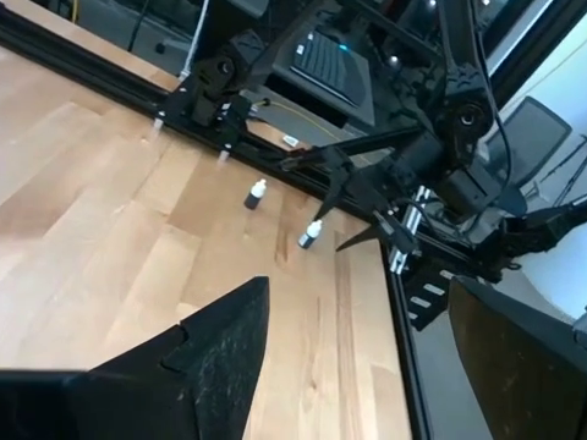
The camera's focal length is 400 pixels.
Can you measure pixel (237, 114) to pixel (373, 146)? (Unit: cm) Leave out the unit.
24.4
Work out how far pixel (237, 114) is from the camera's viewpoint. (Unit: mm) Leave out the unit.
699
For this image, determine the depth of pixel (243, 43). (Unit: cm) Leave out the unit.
55.3
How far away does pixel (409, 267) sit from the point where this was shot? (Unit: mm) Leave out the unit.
782
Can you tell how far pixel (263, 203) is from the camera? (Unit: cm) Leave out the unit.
61.5
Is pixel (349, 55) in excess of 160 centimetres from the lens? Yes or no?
No.
